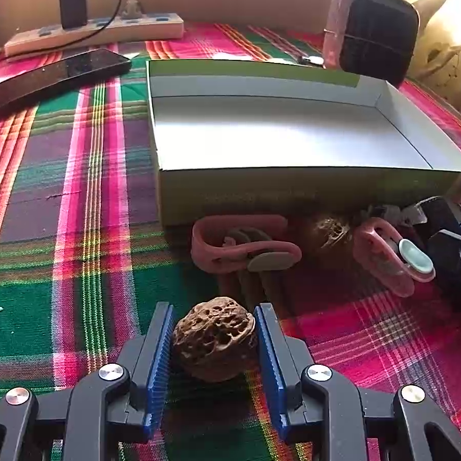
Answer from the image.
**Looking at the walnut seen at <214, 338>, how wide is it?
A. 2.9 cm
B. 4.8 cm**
A.

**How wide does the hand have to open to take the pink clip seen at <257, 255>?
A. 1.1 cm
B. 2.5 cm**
B.

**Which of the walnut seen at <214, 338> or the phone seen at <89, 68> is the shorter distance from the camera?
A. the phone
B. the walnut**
B.

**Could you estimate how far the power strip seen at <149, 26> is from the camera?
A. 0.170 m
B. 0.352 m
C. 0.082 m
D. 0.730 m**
B.

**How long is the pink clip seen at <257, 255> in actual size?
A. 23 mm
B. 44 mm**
B.

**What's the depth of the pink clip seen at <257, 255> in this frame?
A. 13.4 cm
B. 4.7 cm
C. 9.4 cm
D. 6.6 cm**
A.

